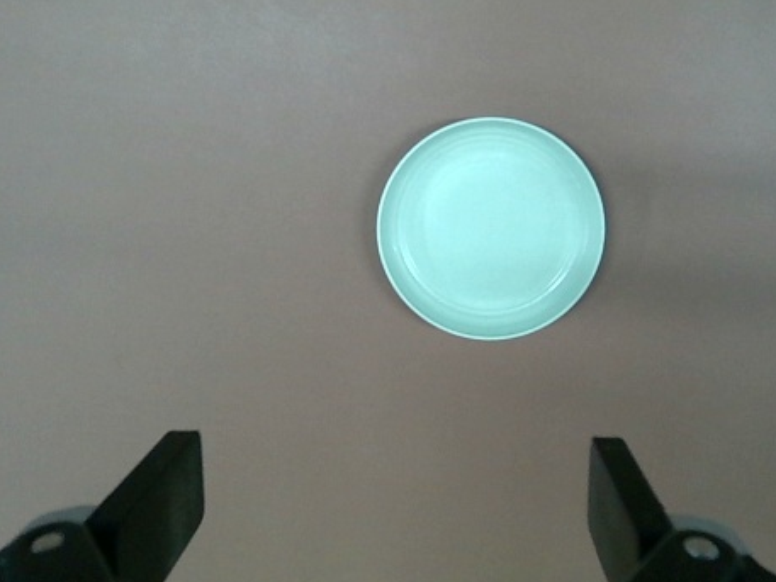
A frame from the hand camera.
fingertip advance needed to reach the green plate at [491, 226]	43.8 cm
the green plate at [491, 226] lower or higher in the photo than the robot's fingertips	higher
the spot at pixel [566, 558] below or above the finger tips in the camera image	below
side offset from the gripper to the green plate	5.8 cm to the right
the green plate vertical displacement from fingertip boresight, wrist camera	1.9 cm up
